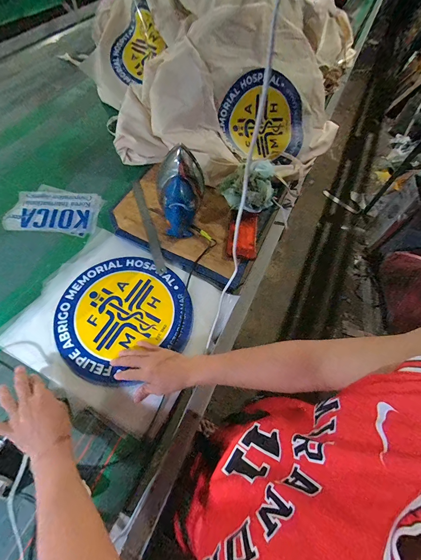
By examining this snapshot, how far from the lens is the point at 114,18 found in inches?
37.43

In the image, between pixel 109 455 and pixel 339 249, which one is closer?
pixel 109 455

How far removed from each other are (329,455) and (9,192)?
0.91m

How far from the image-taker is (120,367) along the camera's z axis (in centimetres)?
54.6

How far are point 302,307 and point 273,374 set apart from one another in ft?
4.41

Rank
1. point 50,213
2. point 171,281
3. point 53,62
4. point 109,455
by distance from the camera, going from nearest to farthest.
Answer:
1. point 109,455
2. point 171,281
3. point 50,213
4. point 53,62

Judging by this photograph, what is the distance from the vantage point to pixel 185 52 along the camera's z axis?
73.3 centimetres

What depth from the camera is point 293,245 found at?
1.88 meters

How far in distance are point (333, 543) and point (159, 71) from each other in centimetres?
96.8

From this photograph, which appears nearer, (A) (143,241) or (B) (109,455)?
(B) (109,455)

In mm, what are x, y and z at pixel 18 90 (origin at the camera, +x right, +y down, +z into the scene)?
(-693, -685, 993)

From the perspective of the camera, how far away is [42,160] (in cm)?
83.7

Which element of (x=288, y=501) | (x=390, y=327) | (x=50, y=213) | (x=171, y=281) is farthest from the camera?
(x=390, y=327)

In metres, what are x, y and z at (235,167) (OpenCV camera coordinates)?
(0.070, -0.310, 0.752)

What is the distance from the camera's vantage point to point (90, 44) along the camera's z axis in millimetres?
1119

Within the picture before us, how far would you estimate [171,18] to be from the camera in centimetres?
88.9

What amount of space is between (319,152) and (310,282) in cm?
102.3

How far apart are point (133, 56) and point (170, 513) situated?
1314 millimetres

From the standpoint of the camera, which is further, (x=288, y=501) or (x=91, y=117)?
(x=91, y=117)

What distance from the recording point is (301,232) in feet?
6.12

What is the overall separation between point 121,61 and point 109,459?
1.15 meters

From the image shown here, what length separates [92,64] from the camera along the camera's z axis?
3.219 feet

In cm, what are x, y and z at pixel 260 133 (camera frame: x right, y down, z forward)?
(15.7, -45.9, 86.3)
